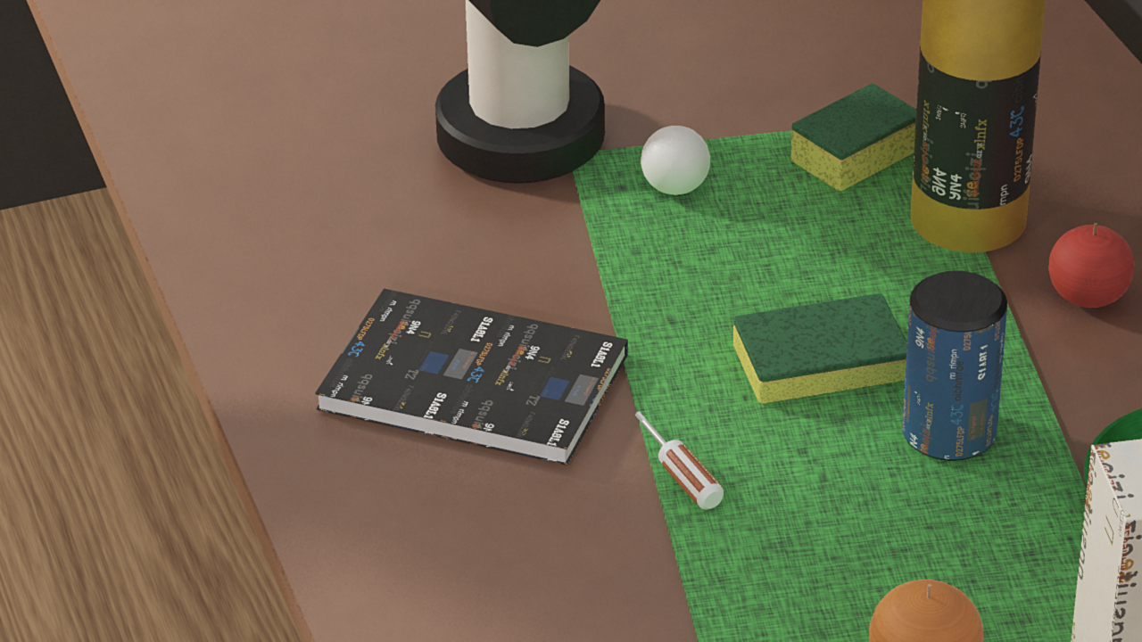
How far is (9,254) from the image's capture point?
3773mm

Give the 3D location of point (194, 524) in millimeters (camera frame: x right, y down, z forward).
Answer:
(-384, 208, 3405)

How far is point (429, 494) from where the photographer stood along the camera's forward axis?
2308 mm

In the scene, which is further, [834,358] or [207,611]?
[207,611]

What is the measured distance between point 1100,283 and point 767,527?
33.9cm

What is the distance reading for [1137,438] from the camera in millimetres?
2307

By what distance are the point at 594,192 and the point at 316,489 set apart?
1.294ft

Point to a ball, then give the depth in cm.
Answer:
(675, 160), 254.0 cm

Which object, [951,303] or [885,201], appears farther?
[885,201]

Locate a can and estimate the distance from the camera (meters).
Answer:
[954, 365], 2.265 meters

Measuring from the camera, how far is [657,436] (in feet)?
7.640

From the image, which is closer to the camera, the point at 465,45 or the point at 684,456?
the point at 684,456

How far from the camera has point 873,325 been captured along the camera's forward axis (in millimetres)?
2402

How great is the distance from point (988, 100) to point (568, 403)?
0.381 metres

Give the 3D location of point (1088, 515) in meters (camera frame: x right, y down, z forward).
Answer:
(0.317, 0.120, 2.052)

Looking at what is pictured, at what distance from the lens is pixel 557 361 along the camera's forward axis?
7.848 feet

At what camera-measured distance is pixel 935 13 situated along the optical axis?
240.6cm

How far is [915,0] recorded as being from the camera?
2795mm

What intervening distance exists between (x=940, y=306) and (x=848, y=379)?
0.449 ft
